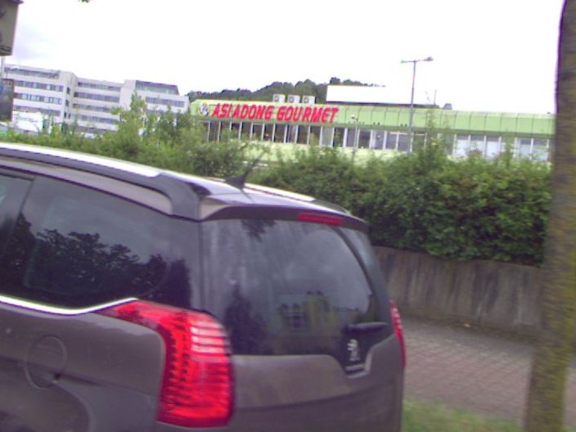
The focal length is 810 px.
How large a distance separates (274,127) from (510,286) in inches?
2215

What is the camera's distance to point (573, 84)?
5023 millimetres

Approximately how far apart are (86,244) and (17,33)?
244 inches

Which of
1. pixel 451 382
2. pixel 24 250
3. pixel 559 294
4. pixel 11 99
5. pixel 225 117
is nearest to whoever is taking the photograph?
pixel 24 250

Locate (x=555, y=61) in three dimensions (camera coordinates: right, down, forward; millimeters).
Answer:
(1685, -937, 5140)

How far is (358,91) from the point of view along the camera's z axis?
63289mm

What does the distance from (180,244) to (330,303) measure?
513 mm

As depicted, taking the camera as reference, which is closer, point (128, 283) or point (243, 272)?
point (243, 272)

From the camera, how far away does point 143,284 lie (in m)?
2.49

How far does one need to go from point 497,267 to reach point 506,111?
158ft

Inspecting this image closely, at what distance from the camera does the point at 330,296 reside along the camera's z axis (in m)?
2.34

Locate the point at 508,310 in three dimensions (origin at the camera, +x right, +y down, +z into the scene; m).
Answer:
(2.96, 1.22, 10.94)

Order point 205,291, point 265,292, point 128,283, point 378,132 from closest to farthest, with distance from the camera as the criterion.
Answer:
point 265,292
point 128,283
point 205,291
point 378,132

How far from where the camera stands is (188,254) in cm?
251

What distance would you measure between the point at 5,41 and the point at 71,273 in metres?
6.25

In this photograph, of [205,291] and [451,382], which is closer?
[205,291]

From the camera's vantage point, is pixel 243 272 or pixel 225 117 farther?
pixel 225 117

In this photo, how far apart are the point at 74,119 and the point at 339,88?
5008cm

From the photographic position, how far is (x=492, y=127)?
5691 cm

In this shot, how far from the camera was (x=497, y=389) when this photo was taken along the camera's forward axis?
7591 mm

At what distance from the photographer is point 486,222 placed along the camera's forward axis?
11084 mm

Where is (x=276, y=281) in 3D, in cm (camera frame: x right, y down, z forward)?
(-3, 18, 230)

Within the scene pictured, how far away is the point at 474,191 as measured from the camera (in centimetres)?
1120
